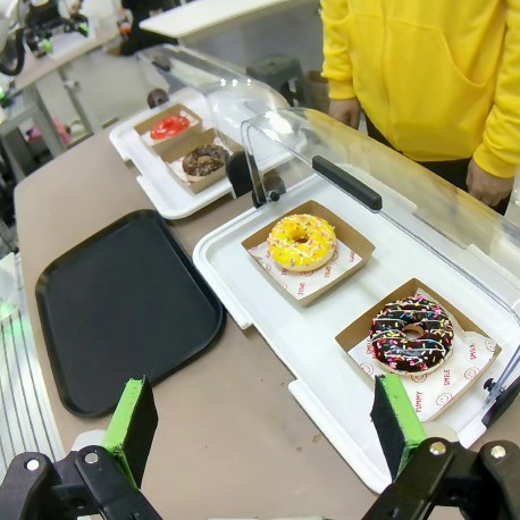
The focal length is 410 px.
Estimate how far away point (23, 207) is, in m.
1.04
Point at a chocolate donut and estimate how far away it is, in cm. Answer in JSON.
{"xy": [407, 352], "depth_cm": 43.0}
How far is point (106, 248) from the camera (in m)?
0.79
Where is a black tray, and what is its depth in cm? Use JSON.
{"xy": [126, 307], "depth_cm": 66.0}
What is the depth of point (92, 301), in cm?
69.3
